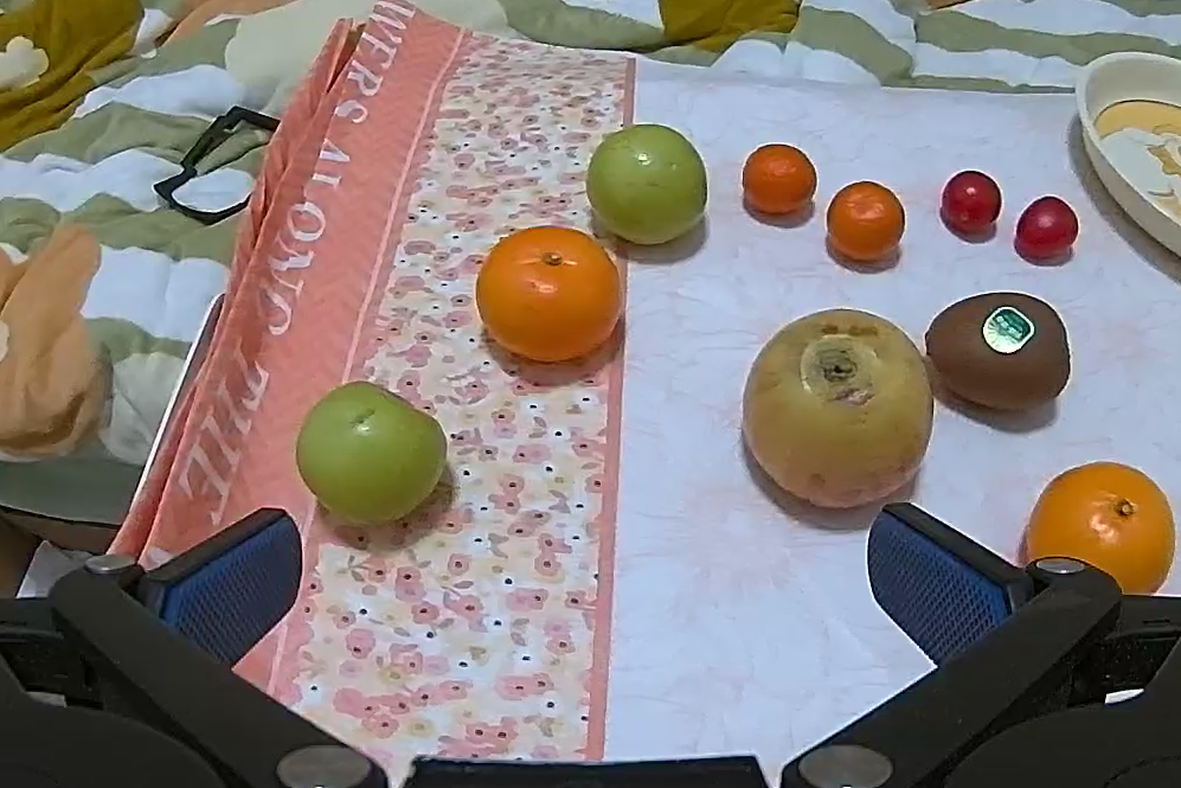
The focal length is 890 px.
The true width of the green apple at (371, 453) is 5.0 centimeters.
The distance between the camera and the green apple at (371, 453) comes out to 29.2 centimeters.
